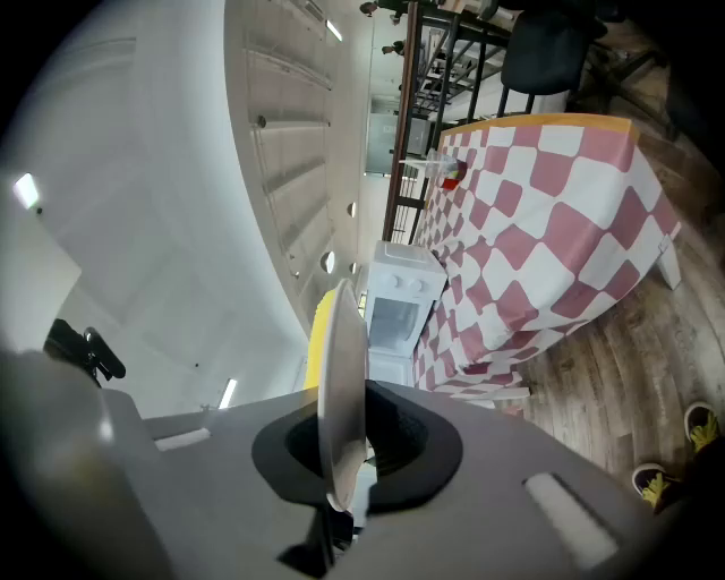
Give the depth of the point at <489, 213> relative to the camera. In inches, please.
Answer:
approximately 12.2 in
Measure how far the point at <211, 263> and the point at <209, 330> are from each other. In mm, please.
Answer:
approximately 1205 mm
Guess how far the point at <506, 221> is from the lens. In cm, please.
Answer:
approximately 25.6 cm
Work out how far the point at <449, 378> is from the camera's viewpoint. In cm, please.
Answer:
approximately 41.1 cm
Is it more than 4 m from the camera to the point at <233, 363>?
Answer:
no
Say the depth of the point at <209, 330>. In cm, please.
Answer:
approximately 220.5 cm
